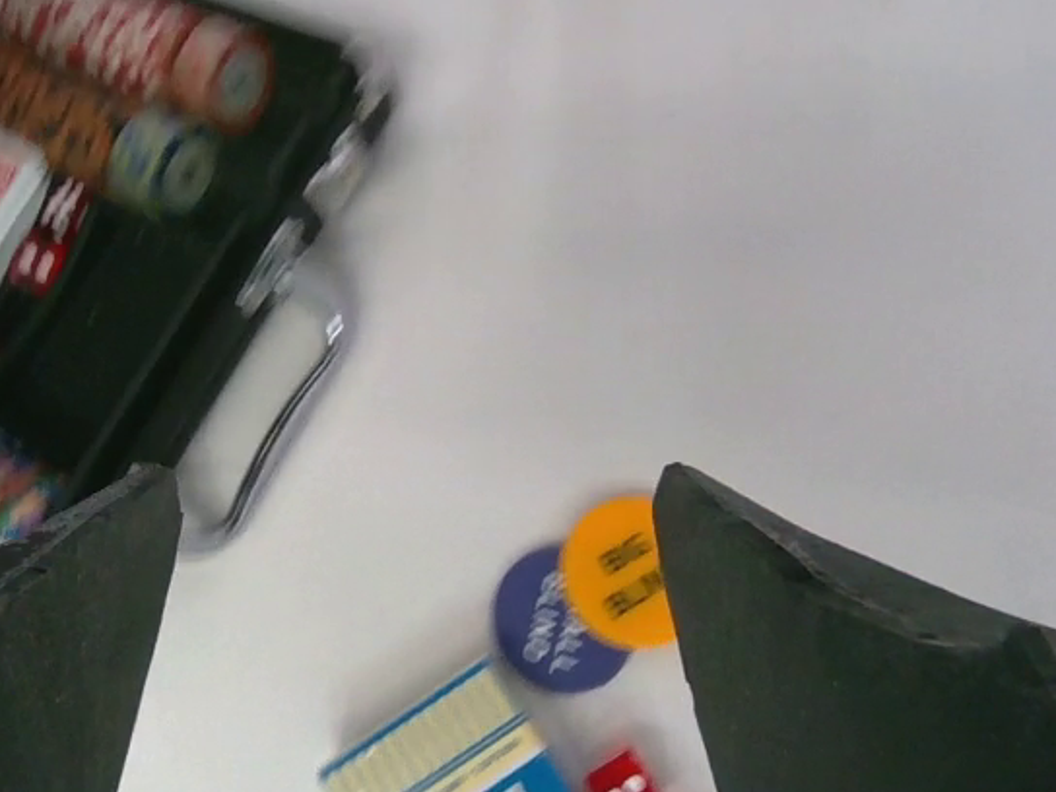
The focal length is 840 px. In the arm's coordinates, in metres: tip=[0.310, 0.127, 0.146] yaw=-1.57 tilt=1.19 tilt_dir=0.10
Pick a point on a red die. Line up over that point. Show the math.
Red die: at (622, 787)
Going straight down, the gripper lands at: (521, 553)
Error right in the picture ≈ 0.030 m
Error up in the picture ≈ -0.070 m
Picture right, in the arm's axes = (cos(yaw), sin(yaw)) = (cos(-1.57), sin(-1.57)) = (0.001, -1.000)
Picture up, in the arm's axes = (-sin(yaw), cos(yaw)) = (1.000, 0.001)
Move = error right × picture right + error up × picture up = 0.030 × (0.001, -1.000) + (-0.070) × (1.000, 0.001) = (-0.070, -0.030) m
New position = tip + move = (0.310, 0.127) + (-0.070, -0.030) = (0.240, 0.097) m
Length of the move = √((-0.070)² + (-0.030)²) = 0.076 m
Lined up before moving (within 0.02 m)? 0.076 ≥ 0.02, so no
